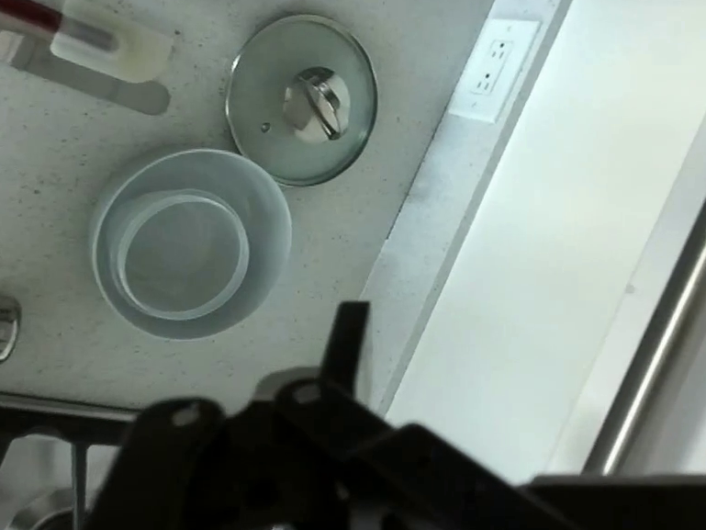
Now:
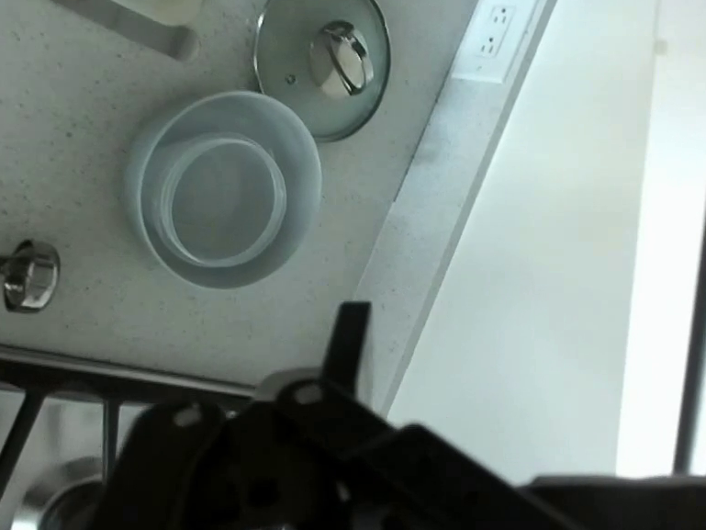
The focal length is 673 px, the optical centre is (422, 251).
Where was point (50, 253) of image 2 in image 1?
[11, 308]
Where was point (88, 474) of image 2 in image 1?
[68, 504]
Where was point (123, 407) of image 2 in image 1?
[91, 449]
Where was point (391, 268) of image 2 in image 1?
[380, 307]
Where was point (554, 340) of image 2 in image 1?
[524, 398]
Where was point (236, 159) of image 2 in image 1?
[199, 213]
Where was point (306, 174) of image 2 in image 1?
[275, 224]
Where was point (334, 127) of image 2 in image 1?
[314, 171]
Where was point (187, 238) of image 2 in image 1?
[145, 293]
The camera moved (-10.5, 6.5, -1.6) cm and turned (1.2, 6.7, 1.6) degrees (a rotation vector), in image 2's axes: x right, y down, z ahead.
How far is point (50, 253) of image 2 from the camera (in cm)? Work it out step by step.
Same point in image 1: (11, 308)
Lens distortion: small
Without the rotation = (11, 308) rotated by (-1.2, -6.7, -1.6) degrees = (-105, 341)
Shift in x = -105 - 50 = -155 px
Pixels from centre = -105 - 422 = -527 px
Depth = (focal length * move right - pixels from centre * move ahead) / shift = (673 * (-10.5) - (-527) * (-1.6)) / (-155) = (-7066.5 - 843.2) / (-155) = -7909.7 / (-155) = 51.0 cm
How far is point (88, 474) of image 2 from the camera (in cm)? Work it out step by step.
Same point in image 1: (68, 504)
Lens distortion: small
Without the rotation = (68, 504) rotated by (-1.2, -6.7, -1.6) degrees = (-35, 551)
Shift in x = -35 - 88 = -123 px
Pixels from centre = -35 - 422 = -457 px
Depth = (focal length * move right - pixels from centre * move ahead) / shift = (673 * (-10.5) - (-457) * (-1.6)) / (-123) = (-7066.5 - 731.2) / (-123) = -7797.7 / (-123) = 63.4 cm
